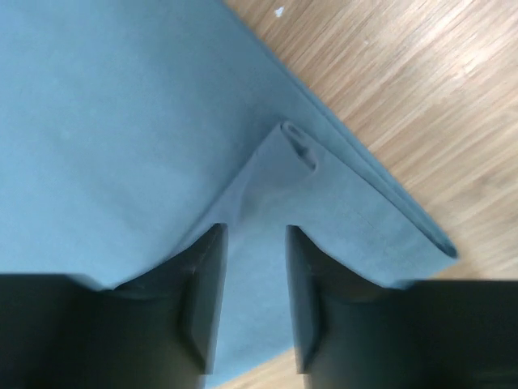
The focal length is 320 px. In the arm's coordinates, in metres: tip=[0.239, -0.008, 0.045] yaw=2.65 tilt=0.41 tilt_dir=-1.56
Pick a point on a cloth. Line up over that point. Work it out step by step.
Cloth: pixel (154, 123)
Spot straight below the gripper: (267, 196)
Gap right in the image ≈ -0.061 m
Gap up in the image ≈ 0.039 m
Image right, in the arm's axes = (cos(yaw), sin(yaw)) = (cos(2.65), sin(2.65)) = (-0.882, 0.472)
Image up, in the arm's axes = (-sin(yaw), cos(yaw)) = (-0.472, -0.882)
Move = gap right × image right + gap up × image up = -0.061 × (-0.882, 0.472) + 0.039 × (-0.472, -0.882) = (0.035, -0.063) m
Target = tip + move = (0.239, -0.008) + (0.035, -0.063) = (0.274, -0.071) m
Distance to move = √(0.035² + (-0.063)²) = 0.072 m
Lined up already (within 0.02 m)? 0.072 ≥ 0.02, so no
